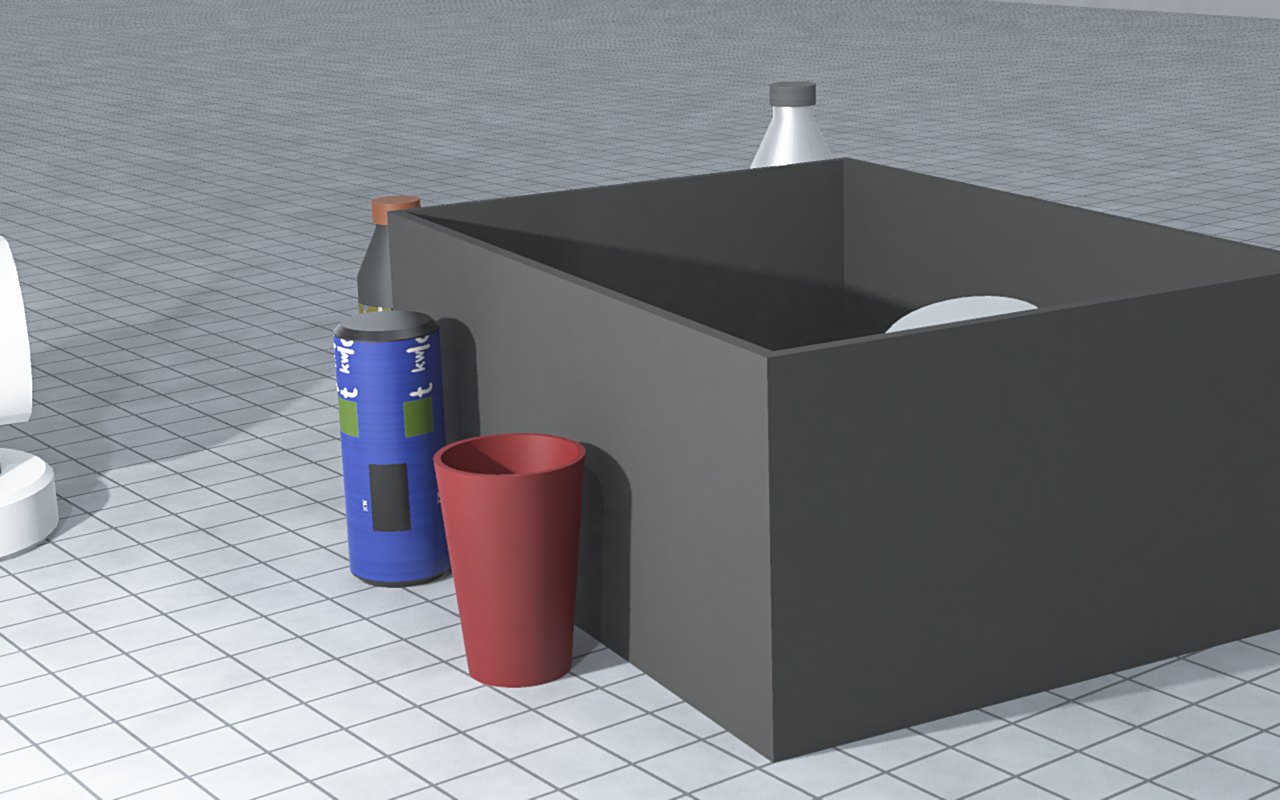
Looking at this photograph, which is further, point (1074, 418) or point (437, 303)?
point (437, 303)

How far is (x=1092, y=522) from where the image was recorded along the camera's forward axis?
91.2 cm

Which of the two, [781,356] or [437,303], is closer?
[781,356]

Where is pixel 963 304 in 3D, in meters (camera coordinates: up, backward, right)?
(0.046, -1.013, 0.155)

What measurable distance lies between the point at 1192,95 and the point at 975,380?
2072 millimetres

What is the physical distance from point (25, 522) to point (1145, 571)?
591 mm

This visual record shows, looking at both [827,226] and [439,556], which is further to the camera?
[827,226]

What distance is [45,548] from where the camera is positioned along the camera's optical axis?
115.0 centimetres

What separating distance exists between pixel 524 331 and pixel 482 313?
0.050 metres

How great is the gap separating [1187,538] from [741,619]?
218 mm

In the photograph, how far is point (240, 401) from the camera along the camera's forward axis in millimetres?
1437

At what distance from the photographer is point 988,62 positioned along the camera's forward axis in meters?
3.256

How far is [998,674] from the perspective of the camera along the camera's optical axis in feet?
2.971

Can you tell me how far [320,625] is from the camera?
3.362 ft

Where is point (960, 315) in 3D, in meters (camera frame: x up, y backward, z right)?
(0.040, -1.003, 0.152)

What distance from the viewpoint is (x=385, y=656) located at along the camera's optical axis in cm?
98.4

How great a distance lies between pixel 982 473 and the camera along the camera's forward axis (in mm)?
877

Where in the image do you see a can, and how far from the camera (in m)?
[392,446], 1.049 m
